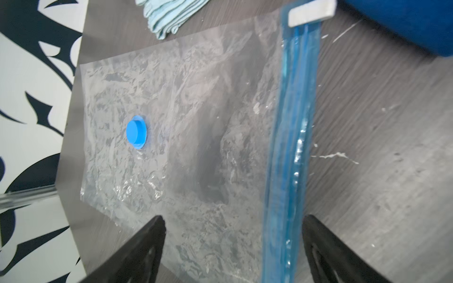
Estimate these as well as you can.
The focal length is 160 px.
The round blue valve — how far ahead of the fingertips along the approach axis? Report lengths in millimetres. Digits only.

164

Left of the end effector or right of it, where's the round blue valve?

left

